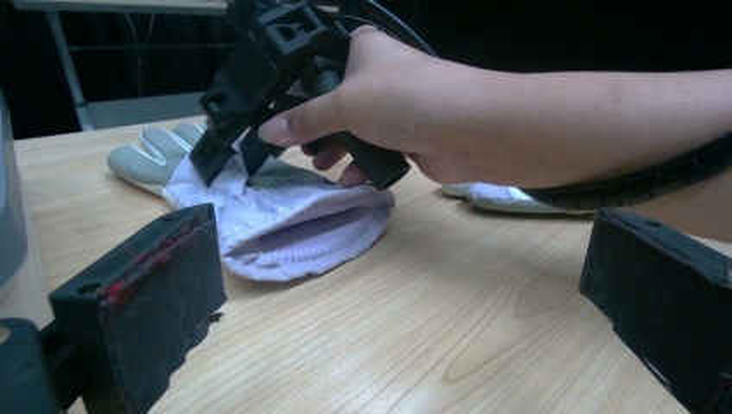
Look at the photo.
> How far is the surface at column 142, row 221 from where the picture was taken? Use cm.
25.9 centimeters.
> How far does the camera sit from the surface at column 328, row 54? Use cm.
21.0 centimeters.
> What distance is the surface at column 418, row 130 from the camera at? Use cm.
17.5 centimeters.
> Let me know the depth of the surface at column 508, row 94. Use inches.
6.5 inches.
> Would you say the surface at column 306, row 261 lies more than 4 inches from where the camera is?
Yes.
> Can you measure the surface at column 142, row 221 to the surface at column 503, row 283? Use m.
0.241 meters.
